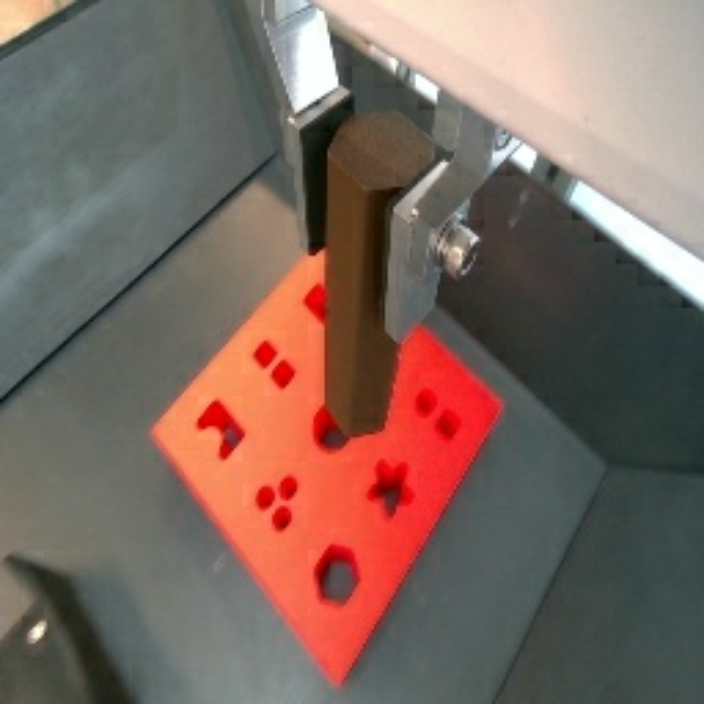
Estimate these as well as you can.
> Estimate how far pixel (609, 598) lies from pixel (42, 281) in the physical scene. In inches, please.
~23.2 in.
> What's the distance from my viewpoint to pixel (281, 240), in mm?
~533 mm.
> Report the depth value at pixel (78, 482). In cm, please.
~41.9 cm.
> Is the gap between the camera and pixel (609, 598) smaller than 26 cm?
Nope.
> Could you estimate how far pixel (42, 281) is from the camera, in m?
~0.458 m.
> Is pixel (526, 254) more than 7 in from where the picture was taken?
Yep.
